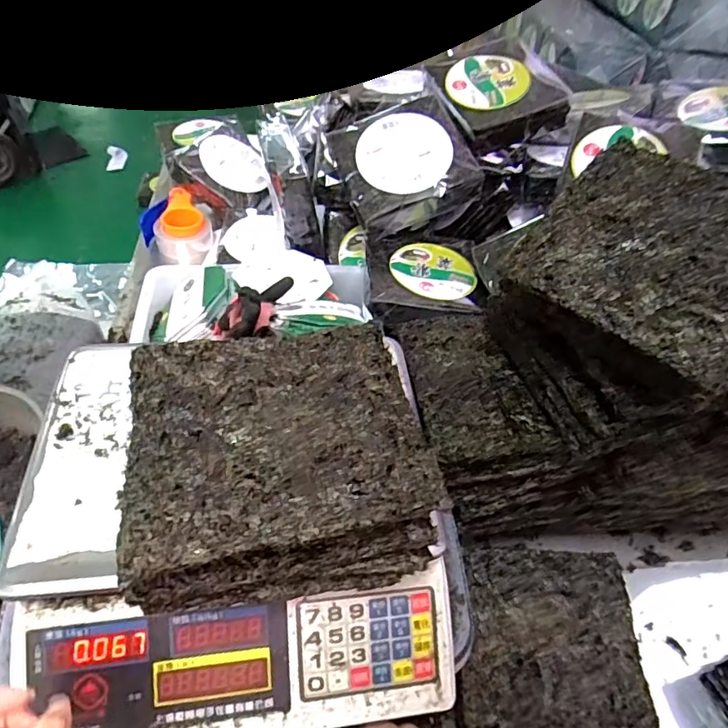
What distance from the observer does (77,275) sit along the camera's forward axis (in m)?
2.090

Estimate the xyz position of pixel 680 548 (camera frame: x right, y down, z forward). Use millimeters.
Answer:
(448, 262, 743)

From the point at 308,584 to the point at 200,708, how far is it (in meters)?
0.134

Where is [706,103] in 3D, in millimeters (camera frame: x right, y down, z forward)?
(605, -459, 926)

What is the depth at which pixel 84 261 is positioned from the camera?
7.037 ft

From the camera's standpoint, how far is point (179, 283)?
86.0 centimetres

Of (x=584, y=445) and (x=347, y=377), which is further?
(x=584, y=445)

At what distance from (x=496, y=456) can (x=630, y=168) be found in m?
0.299

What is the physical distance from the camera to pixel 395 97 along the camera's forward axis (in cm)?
102.9

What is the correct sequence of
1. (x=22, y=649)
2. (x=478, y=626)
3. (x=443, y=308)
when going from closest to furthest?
(x=22, y=649) < (x=478, y=626) < (x=443, y=308)

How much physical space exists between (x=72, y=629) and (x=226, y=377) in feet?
0.695

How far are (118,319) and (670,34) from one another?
6.788ft

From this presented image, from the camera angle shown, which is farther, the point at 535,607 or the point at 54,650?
the point at 535,607

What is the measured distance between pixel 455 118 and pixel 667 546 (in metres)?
0.737

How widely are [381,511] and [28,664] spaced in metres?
0.279

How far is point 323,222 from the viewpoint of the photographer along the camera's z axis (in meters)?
1.009

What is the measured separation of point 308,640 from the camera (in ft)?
1.320

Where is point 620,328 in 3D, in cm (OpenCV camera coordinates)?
(20.8, -2.9, 42.5)

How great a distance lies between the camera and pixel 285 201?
85.2cm

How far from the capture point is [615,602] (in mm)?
598

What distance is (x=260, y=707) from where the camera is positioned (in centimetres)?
39.4

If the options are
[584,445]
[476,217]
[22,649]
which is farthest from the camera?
[476,217]

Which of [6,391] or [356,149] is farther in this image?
[356,149]
